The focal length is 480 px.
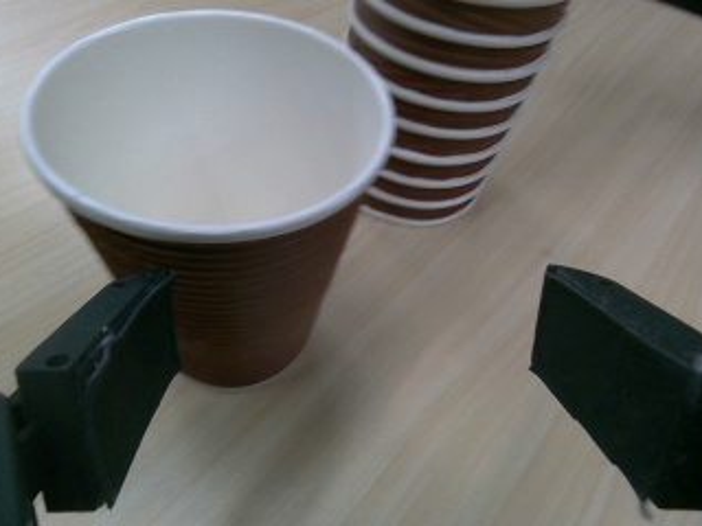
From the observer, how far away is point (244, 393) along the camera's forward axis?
0.183 meters

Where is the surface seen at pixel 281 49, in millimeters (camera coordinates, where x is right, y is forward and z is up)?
(-22, 151, 68)

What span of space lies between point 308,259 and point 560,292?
62 millimetres

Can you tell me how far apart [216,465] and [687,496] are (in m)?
0.139

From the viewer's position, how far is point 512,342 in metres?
0.216

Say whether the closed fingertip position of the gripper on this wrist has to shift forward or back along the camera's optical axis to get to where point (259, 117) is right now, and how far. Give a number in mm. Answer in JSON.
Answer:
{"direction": "forward", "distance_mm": 47}

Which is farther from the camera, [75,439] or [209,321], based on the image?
[209,321]

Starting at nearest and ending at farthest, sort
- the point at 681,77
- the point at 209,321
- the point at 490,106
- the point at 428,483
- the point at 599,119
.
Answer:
the point at 209,321
the point at 428,483
the point at 490,106
the point at 599,119
the point at 681,77

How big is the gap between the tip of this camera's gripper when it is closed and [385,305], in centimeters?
10.6

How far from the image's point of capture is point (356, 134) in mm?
145

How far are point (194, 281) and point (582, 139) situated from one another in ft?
0.965

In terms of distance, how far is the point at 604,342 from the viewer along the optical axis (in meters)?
0.079

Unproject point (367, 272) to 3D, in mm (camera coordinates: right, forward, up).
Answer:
(7, 228, -5)

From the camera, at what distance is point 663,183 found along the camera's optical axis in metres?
0.306

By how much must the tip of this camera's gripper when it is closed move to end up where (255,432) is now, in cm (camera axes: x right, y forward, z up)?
(-3.5, 6.0, -5.6)

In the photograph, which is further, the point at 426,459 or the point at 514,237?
the point at 514,237

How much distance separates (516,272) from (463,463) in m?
0.101

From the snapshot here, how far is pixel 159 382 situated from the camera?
8.3cm

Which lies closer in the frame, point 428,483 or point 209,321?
point 209,321

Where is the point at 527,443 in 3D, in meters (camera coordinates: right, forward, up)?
(0.067, 0.189, -0.070)

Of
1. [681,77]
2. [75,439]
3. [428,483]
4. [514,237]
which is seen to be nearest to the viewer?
[75,439]

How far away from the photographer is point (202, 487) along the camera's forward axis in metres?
0.160

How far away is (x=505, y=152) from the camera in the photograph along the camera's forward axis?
0.303 metres

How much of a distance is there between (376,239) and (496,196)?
8.1 cm

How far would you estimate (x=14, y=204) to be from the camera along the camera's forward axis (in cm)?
21.9

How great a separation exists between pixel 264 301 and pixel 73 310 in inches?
4.39

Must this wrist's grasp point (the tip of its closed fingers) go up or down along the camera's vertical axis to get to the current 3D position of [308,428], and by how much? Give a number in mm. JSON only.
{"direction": "down", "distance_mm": 55}
